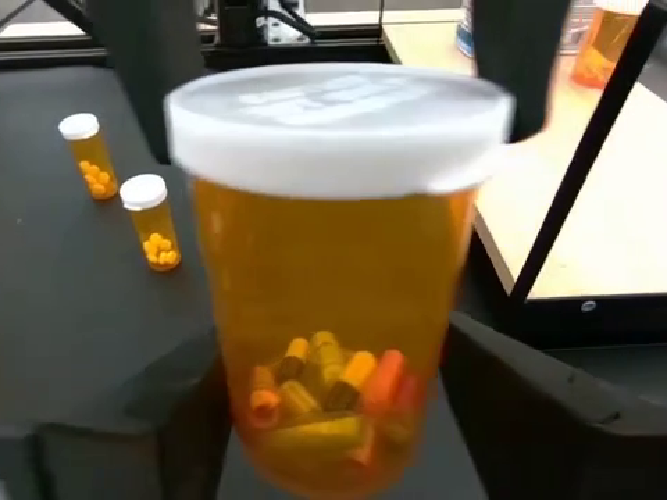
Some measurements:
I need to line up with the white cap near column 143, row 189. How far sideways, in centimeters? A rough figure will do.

10 cm to the left.

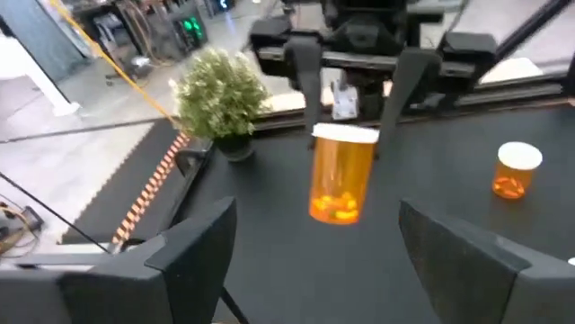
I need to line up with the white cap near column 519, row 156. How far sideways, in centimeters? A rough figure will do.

29 cm to the right.

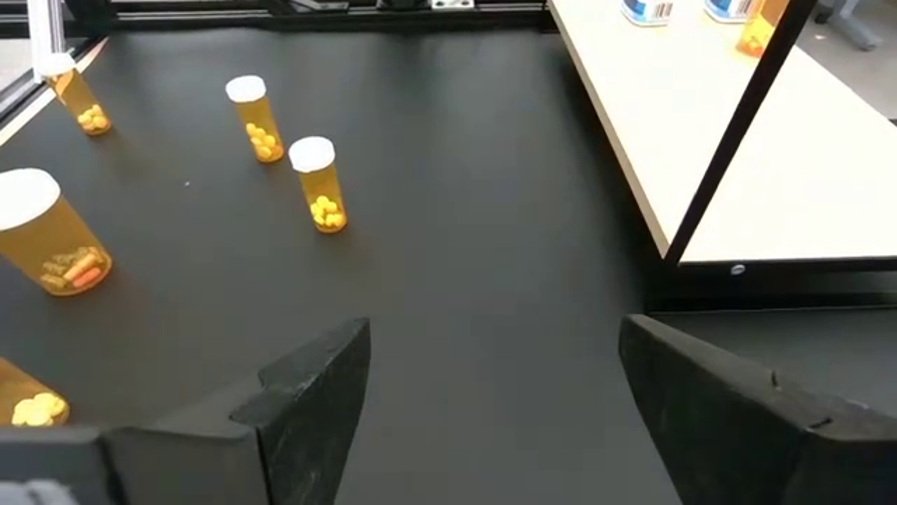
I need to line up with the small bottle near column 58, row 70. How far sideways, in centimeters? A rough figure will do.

32 cm to the left.

